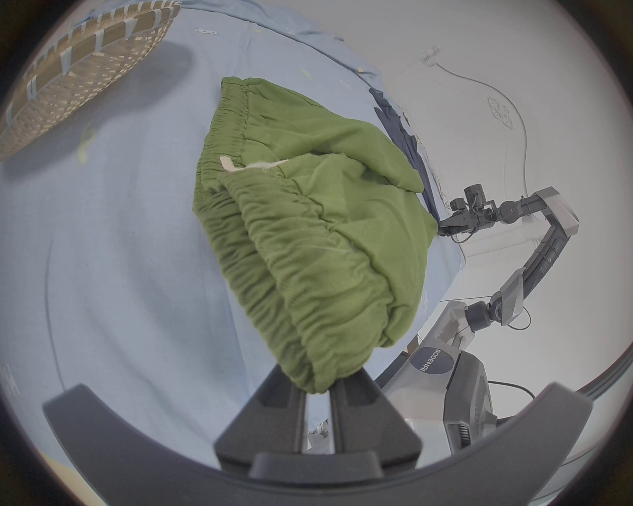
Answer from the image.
- What's the as-the-crow-flies distance from point (167,287) to point (271,362)?
1: 1.1 inches
2: 2.0 inches
3: 3.5 inches
4: 6.2 inches
- 3: 3.5 inches
- I want to know how far point (235,347) is from point (463,327).
1: 22.5 inches
2: 13.7 inches
- 1: 22.5 inches
- From the camera's point of view, is point (235,347) more than 7 inches away?
1: Yes
2: No
- 2: No
- Which is at a greater distance from the camera, point (433,344) or point (194,314)?
1: point (194,314)
2: point (433,344)
- 2: point (433,344)
- Looking at this photo, what's the depth of point (463,327)?
1: 9.8 inches
2: 14.6 inches
3: 6.5 inches
- 2: 14.6 inches
